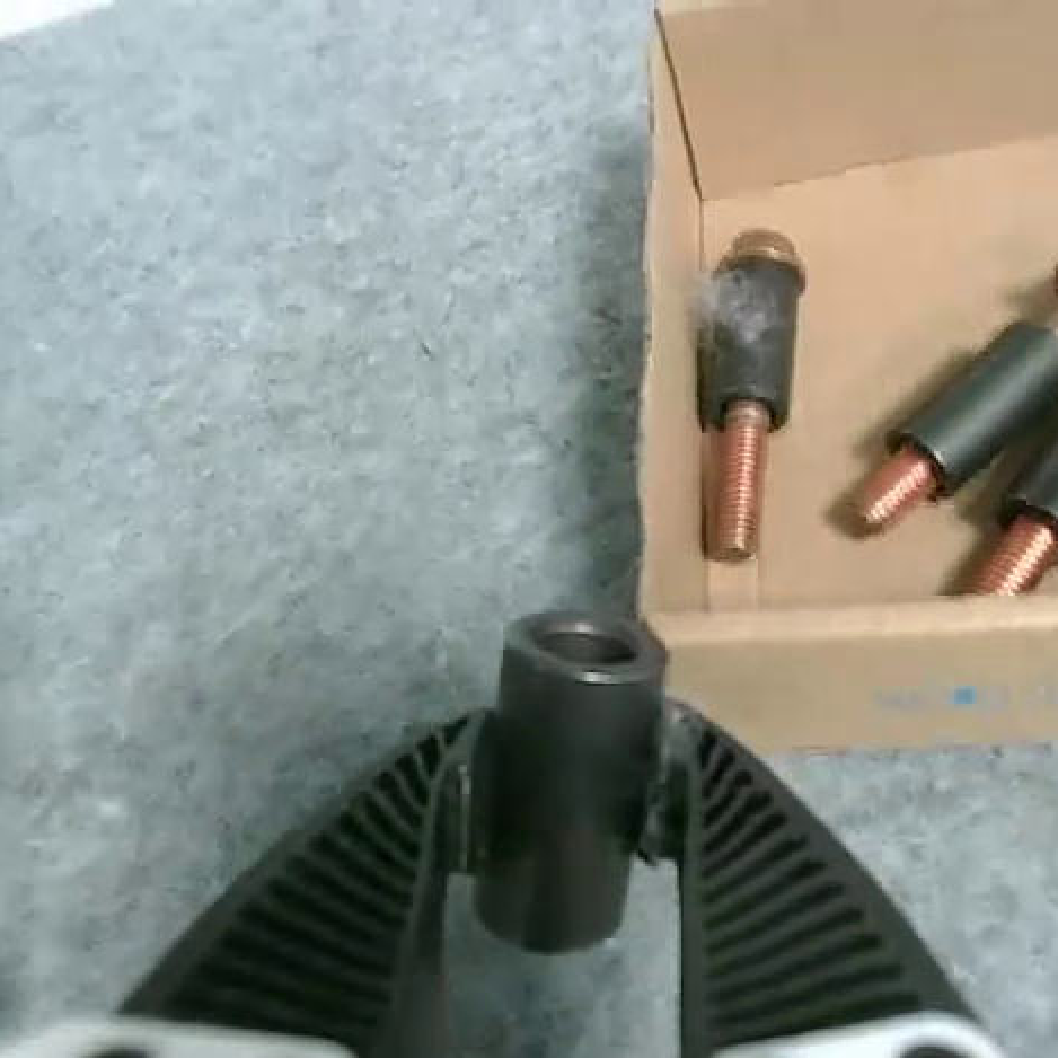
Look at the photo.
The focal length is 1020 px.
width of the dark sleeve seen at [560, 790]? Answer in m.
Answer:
Roughly 0.022 meters.
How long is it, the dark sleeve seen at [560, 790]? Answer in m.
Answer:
Approximately 0.040 meters.
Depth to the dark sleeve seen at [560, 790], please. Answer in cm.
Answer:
11.5 centimeters.
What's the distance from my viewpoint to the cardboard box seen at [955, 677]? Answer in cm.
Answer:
14.5 centimeters, roughly.
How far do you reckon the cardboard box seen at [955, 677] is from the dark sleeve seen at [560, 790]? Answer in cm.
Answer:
Around 6.3 centimeters.
